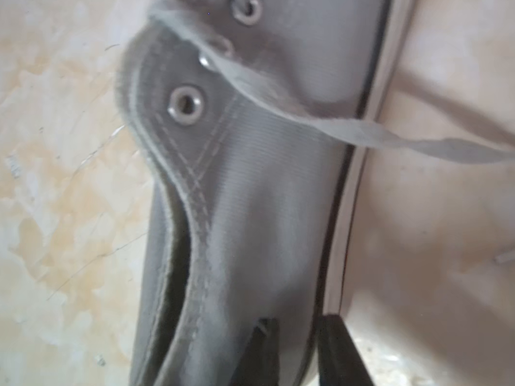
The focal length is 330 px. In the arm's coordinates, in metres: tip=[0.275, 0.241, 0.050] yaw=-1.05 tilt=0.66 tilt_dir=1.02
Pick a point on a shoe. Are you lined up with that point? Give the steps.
Shoe: pixel (205, 69)
Going straight down, the gripper lands at: (301, 336)
Gap right in the picture ≈ -0.017 m
Gap up in the picture ≈ 0.071 m
Picture right, in the arm's axes = (cos(yaw), sin(yaw)) = (cos(-1.05), sin(-1.05)) = (0.498, -0.867)
Picture up, in the arm's axes = (-sin(yaw), cos(yaw)) = (0.867, 0.498)
Move = gap right × picture right + gap up × picture up = -0.017 × (0.498, -0.867) + 0.071 × (0.867, 0.498) = (0.053, 0.050) m
Goal = tip + move = (0.275, 0.241) + (0.053, 0.050) = (0.328, 0.291) m
Length of the move = √(0.053² + 0.050²) = 0.073 m
Lined up (within 0.02 m)? 0.073 ≥ 0.02, so no
